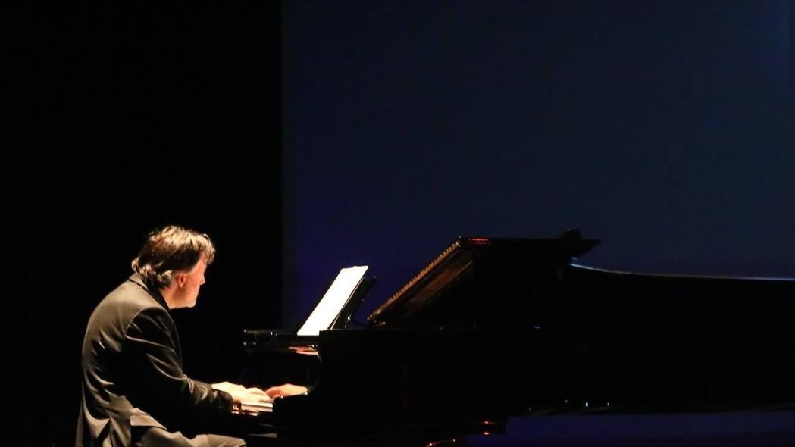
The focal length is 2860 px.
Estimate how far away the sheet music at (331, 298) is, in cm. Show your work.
Opposite edges: (362, 265), (311, 335)
Physical span ≈ 27.6 cm
Span in pixels = √((362 - 311)² + (335 - 265)²) = 87 px
Depth = focal length · physical span / span in pixels = 2860 · 27.6 / 87 = 907.3 cm
